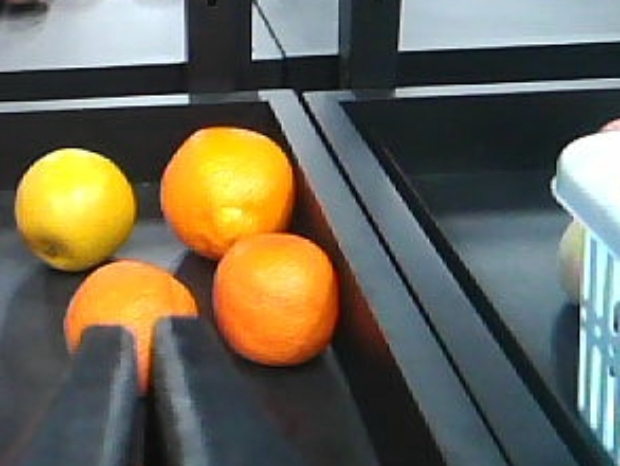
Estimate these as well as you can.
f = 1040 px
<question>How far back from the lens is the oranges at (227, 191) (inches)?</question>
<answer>27.3 inches</answer>
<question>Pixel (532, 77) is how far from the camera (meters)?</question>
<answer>0.976 meters</answer>
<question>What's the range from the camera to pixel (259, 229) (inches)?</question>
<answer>27.7 inches</answer>
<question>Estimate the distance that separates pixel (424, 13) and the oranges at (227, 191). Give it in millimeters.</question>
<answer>689 millimeters</answer>
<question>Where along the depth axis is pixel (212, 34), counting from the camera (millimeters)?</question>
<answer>843 millimeters</answer>
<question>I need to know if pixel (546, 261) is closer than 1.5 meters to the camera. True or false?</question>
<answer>True</answer>
